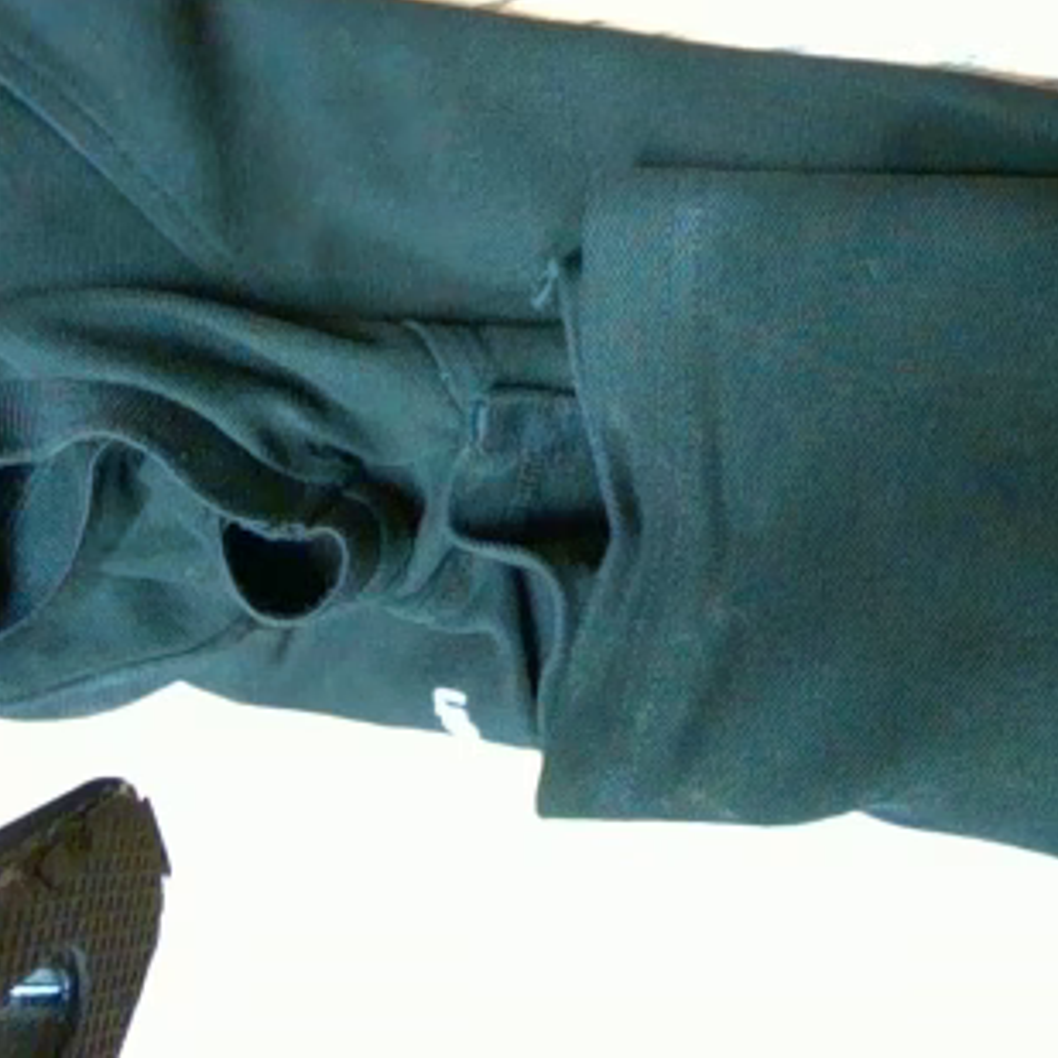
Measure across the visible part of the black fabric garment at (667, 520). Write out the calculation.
Actual size ≈ 15.6 cm
Endpoints: (634, 815), (721, 53)
Size in pixels = √((721 − 634)² + (815 − 53)²) = 767 px
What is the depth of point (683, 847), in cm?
29.2
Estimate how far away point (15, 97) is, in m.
0.225
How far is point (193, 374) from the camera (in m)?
0.218
